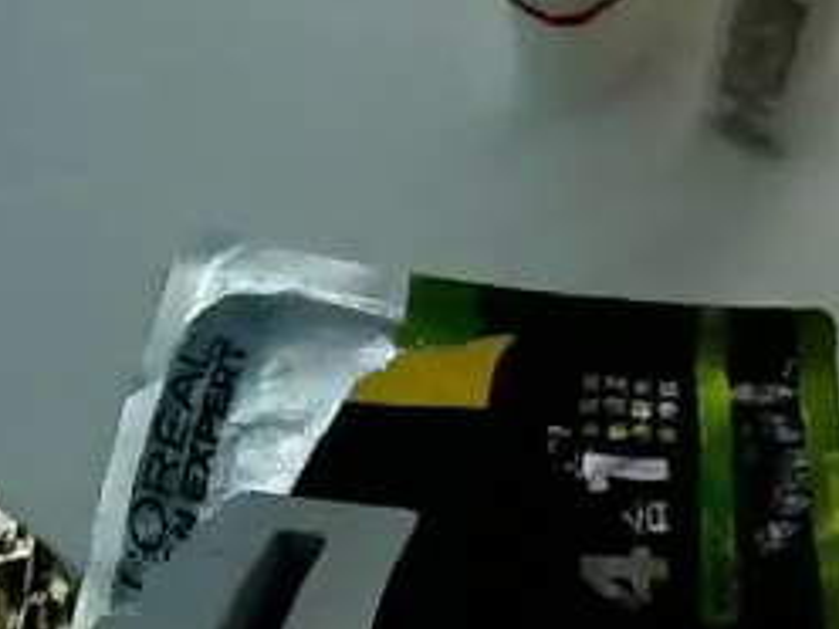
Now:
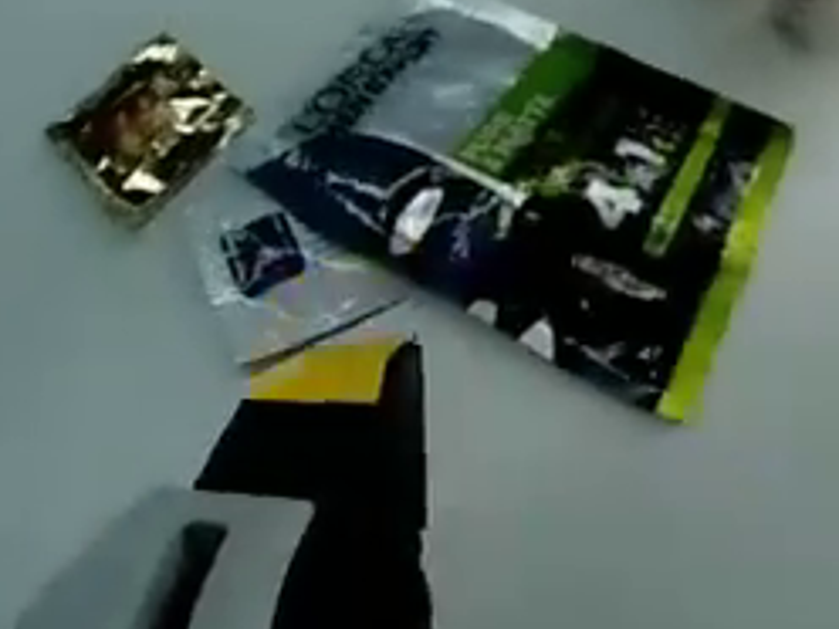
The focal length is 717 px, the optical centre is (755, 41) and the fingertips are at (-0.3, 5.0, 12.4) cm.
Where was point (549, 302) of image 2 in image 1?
out of view
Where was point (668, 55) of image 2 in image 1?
[588, 253]
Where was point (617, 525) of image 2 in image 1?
out of view
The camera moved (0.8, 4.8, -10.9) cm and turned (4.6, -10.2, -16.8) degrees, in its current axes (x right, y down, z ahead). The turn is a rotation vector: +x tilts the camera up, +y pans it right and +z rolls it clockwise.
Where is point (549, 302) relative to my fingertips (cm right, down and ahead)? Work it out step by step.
Match in image 1: out of view, so can't triangulate
Estimated depth ≈ 17.9 cm
Right of the camera ≈ -5.6 cm
Down from the camera ≈ 7.1 cm
From the fingertips = (right, down, depth) - fingertips = (-5.6, 7.1, 17.9) - (-0.3, 5.0, 12.4) = (-5.3, 2.1, 5.5) cm
Between the fingers? no
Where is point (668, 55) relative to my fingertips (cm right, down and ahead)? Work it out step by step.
Match in image 1: (588, 253)
Lens distortion: small
Corrected for the turn = (588, 253) rotated by (-4.6, 10.2, 16.8) degrees = (653, 269)
Disparity in y = 269 - 55 = 214 px
Pixels from centre = 269 - 41 = 228 px
Depth = (focal length × move down - pixels from centre × move ahead) / disparity = (717 × 4.8 - 228 × (-10.9)) / 214 = (3441.6 - (-2485.2)) / 214 = 5926.8 / 214 = 27.7 cm
Right of the camera = (x - centre x) × depth / focal length = (668 - 755) × 27.7 / 717 = -3.4 cm
Down from the camera = (y - centre y) × depth / focal length = (55 - 41) × 27.7 / 717 = 0.5 cm
From the fingertips = (right, down, depth) - fingertips = (-3.4, 0.5, 27.7) - (-0.3, 5.0, 12.4) = (-3.1, -4.5, 15.3) cm
Between the fingers? no
